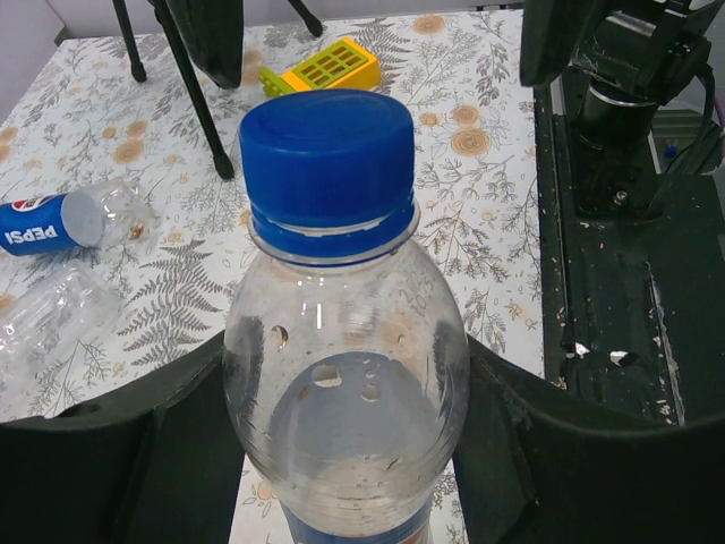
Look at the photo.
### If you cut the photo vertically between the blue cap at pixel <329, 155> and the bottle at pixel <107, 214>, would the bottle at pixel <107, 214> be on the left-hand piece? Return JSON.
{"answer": "yes"}

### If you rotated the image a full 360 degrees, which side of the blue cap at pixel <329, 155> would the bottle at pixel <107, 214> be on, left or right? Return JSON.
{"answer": "left"}

